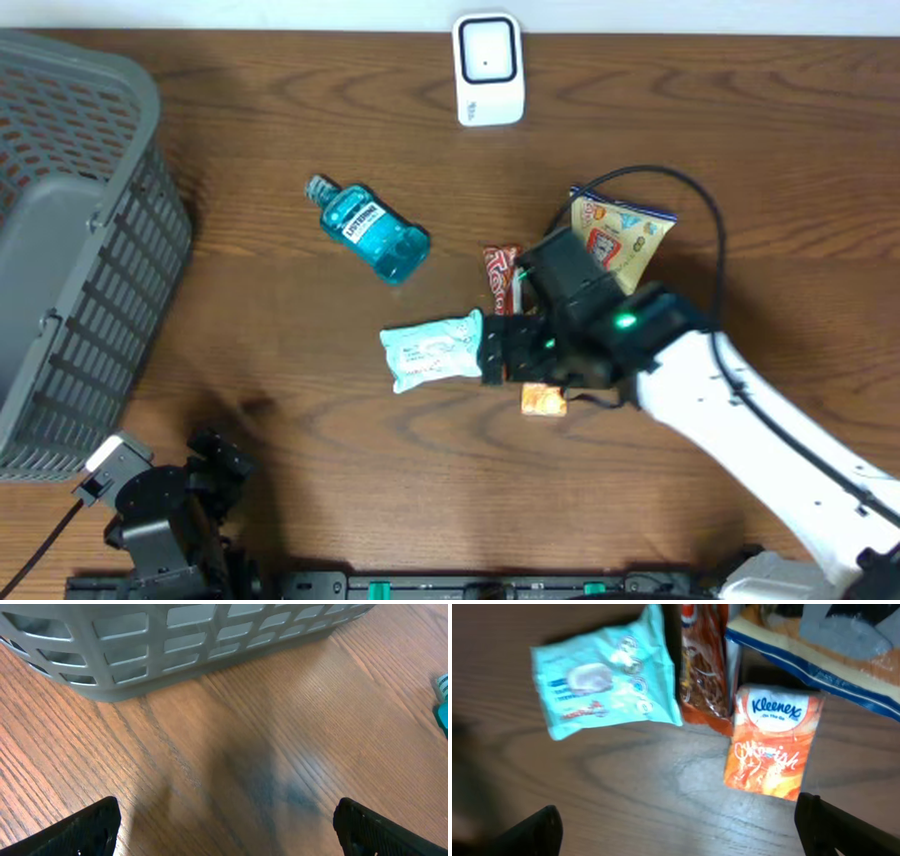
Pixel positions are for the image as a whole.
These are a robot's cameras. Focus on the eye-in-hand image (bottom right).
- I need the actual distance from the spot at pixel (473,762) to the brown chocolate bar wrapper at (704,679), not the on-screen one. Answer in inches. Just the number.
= 12.0
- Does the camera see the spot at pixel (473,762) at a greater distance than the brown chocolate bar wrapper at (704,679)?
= yep
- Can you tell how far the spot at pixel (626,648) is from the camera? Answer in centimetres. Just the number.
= 17.2
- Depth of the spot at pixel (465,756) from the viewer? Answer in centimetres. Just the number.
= 29.4
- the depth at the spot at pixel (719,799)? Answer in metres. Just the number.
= 0.214
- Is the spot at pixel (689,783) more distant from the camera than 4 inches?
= yep
